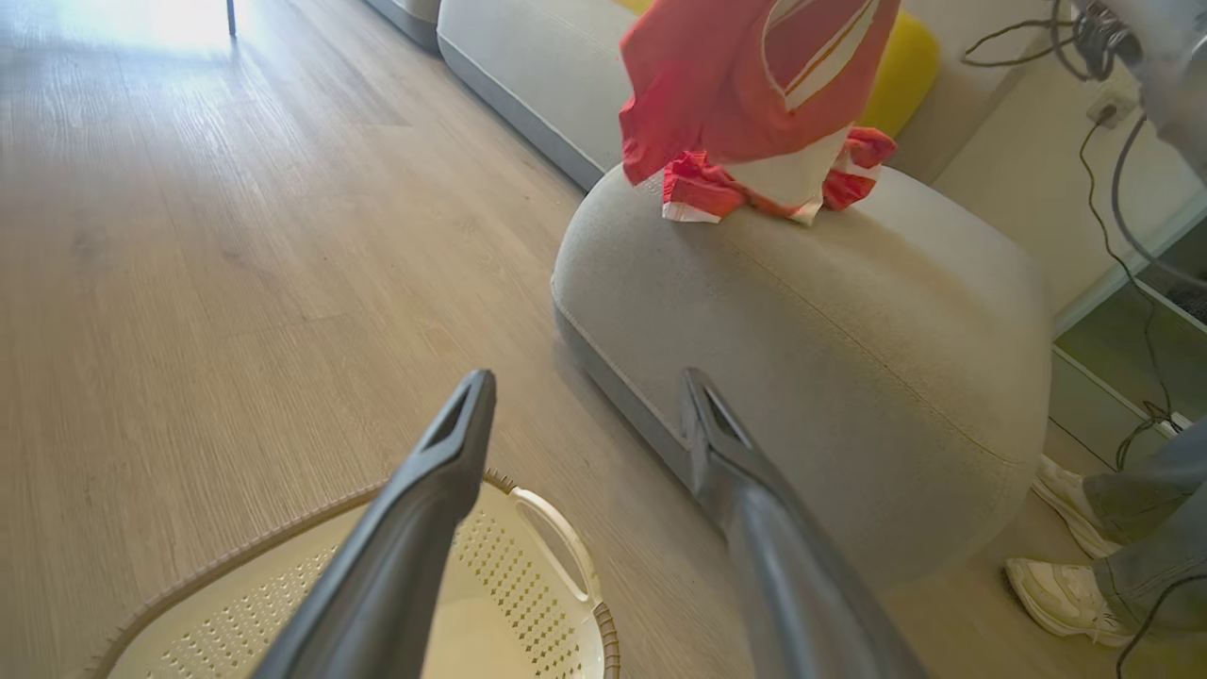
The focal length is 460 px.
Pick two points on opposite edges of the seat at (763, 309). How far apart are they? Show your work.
True span ≈ 53.3 cm
Opposite edges: (579, 206), (1035, 463)
Span in pixels = sqrt((1035 - 579)^2 + (463 - 206)^2) = 523 px
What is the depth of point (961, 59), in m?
1.29
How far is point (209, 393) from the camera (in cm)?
51.4
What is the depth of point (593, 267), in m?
0.59
